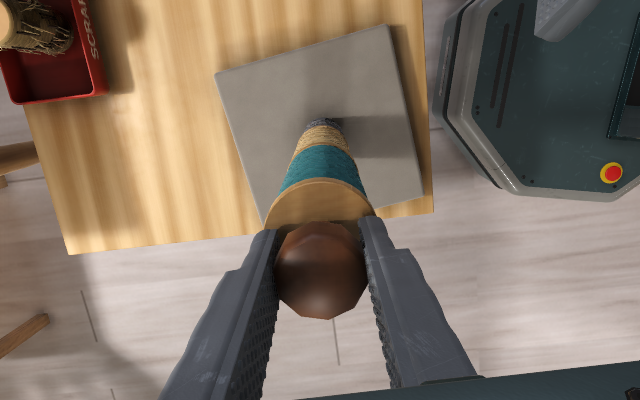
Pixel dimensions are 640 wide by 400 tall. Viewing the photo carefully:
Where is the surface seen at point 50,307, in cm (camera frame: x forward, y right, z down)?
(133.3, -85.0, 33.9)

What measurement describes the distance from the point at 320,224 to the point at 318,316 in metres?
0.038

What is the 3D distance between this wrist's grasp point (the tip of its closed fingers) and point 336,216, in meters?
0.016

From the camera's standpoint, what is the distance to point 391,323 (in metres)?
0.113

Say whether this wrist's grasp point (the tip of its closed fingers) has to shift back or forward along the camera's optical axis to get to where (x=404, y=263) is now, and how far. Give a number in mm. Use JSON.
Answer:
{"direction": "back", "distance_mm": 62}

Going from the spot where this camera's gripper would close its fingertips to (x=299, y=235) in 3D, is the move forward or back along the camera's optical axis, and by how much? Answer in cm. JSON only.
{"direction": "back", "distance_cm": 3.5}

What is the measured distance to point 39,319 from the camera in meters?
1.301

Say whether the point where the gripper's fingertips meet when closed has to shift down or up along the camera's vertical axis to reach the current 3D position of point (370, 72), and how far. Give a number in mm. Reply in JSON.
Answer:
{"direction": "up", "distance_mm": 197}

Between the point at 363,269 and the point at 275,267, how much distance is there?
0.117 ft

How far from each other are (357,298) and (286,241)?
1.47 inches

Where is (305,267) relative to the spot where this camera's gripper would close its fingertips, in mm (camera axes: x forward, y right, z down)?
(-42, -6, 4)

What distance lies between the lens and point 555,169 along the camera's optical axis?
0.936 m

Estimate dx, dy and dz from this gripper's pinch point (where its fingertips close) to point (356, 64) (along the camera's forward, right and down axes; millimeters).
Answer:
(369, 49, -207)

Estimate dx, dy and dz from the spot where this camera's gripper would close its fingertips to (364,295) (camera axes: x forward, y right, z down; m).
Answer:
(1.105, 0.138, 0.274)

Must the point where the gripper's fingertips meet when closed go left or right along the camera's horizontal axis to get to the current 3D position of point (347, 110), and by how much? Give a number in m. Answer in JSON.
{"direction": "right", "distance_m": 0.038}

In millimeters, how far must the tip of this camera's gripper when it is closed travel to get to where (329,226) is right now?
32

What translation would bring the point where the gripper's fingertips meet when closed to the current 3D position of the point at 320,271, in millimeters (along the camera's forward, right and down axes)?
(-43, 0, 5)

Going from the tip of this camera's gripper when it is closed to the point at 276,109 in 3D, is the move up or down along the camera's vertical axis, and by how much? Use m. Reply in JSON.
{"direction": "up", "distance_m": 0.149}

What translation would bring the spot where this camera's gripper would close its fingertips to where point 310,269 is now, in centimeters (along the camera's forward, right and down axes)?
(-4.3, -0.4, 0.5)

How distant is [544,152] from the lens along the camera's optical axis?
0.927 meters
